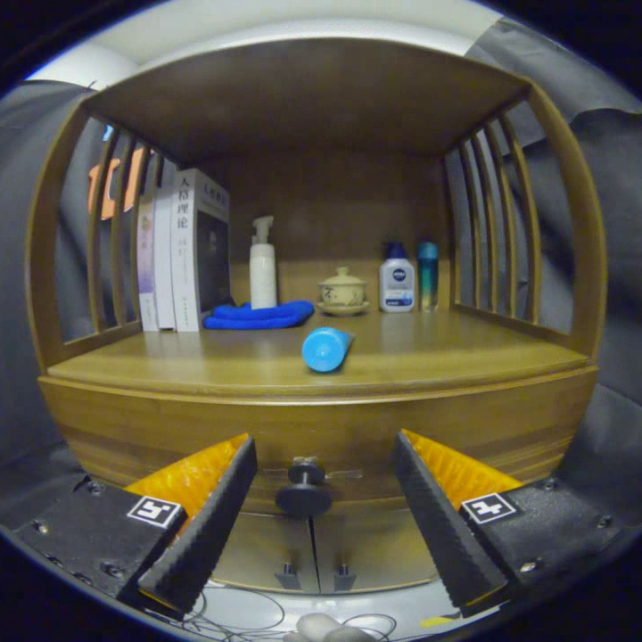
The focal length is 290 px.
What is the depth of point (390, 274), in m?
0.48
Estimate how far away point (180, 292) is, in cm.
35.8
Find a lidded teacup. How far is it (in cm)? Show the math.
Position in the image: (342, 290)
Opposite edges: (319, 291), (366, 291)
Size in pixels = 366 - 319 = 47 px
True size ≈ 7.4 cm
Depth = focal length * true size / size in pixels = 290 * 7.4 / 47 = 45.7 cm
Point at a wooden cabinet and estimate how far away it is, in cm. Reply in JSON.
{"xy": [316, 428], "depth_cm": 17.6}
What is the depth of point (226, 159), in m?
0.45
